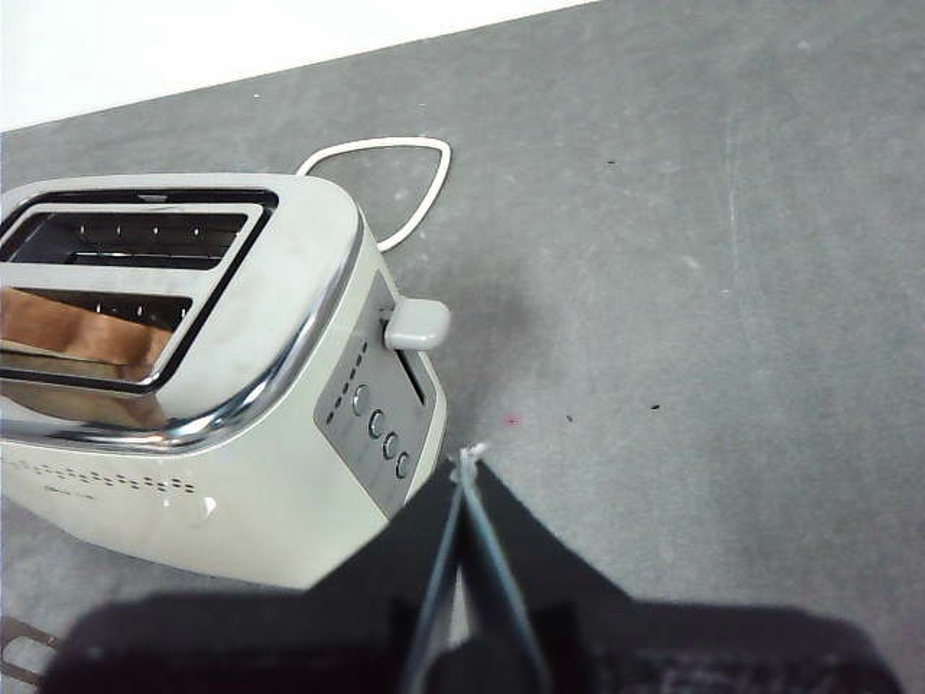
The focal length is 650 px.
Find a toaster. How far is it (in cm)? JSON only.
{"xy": [223, 401], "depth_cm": 23.9}
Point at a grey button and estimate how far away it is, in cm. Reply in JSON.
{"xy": [362, 396], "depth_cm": 29.3}
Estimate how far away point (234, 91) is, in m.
0.759
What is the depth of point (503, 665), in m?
0.080
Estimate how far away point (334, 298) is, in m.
0.269
